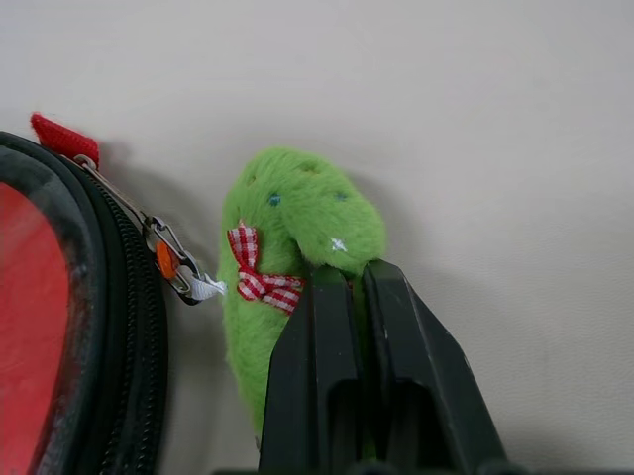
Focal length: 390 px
* **farther item, the spot at pixel x=288, y=393 vs the spot at pixel x=235, y=362:** The spot at pixel x=235, y=362
* **distance from the fuzzy green charm at x=286, y=222 to the spot at pixel x=164, y=329:** 0.045m
* **the spot at pixel x=288, y=393 ↔ the spot at pixel x=551, y=347 distance:** 0.072m
* **the spot at pixel x=431, y=245 → the spot at pixel x=235, y=362 length:** 0.059m
* **the fuzzy green charm at x=286, y=222 camera distance:** 0.099m
* **range to the spot at pixel x=537, y=343:** 0.097m
